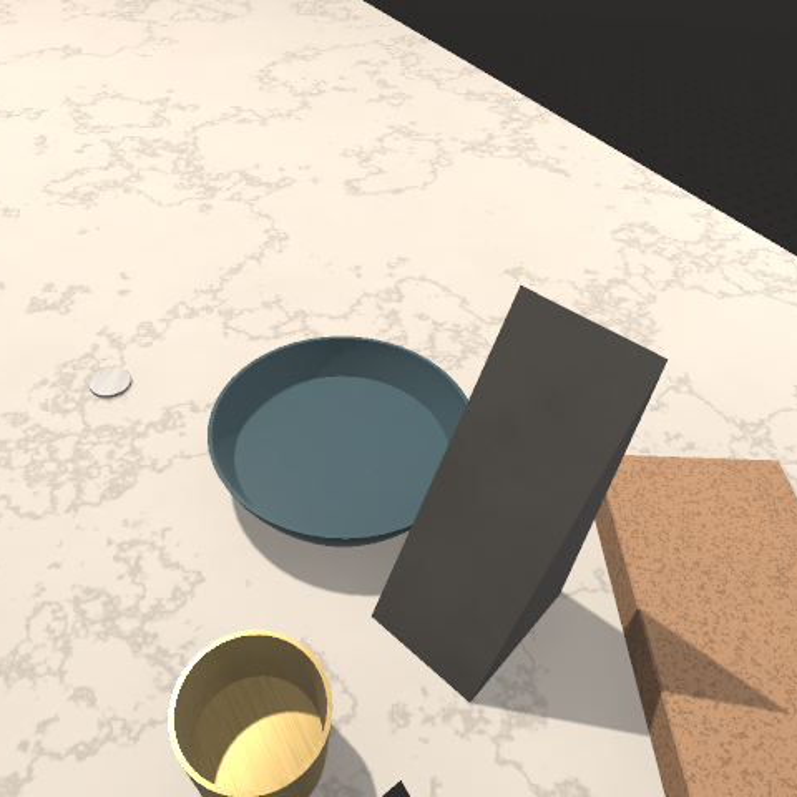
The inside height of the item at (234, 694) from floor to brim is 30mm.
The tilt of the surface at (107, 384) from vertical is 90 degrees.
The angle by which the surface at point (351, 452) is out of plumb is 90 degrees.
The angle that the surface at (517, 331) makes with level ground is 65 degrees.
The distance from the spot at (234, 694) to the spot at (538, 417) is 146mm.
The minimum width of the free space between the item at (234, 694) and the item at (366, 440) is 48mm.
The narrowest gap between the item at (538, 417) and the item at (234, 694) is 41mm.
